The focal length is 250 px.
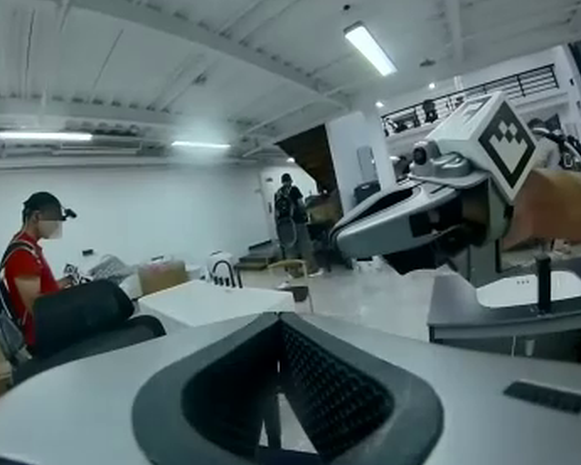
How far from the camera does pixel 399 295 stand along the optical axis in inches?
109.34

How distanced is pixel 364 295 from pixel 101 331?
2.740 m

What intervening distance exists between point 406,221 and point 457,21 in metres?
2.982

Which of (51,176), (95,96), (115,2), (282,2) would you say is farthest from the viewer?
(51,176)

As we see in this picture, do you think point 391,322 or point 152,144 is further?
point 152,144

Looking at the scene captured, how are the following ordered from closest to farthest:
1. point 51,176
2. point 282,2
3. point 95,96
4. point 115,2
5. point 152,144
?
1. point 115,2
2. point 282,2
3. point 95,96
4. point 51,176
5. point 152,144

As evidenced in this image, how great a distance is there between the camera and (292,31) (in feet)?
6.372

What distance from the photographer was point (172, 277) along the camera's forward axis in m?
4.049

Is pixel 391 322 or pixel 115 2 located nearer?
pixel 115 2

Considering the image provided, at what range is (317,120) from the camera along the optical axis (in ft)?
13.729

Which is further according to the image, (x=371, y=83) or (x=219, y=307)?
(x=371, y=83)

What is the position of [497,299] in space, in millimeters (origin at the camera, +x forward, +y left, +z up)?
(829, -775, -278)

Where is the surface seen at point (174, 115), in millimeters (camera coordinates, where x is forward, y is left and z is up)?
(3130, 1659, 1629)

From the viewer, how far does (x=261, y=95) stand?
3.232 metres

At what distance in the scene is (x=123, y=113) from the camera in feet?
8.390

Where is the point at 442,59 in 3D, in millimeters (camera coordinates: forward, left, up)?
(2826, -2235, 2363)

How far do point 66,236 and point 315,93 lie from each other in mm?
4279

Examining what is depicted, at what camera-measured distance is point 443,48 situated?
2570 millimetres

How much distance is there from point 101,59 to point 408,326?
3.660 m

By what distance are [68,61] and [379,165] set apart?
418.5cm

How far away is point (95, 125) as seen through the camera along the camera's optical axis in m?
2.771

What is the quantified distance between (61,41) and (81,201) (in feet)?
9.068

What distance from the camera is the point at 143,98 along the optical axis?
2.539m
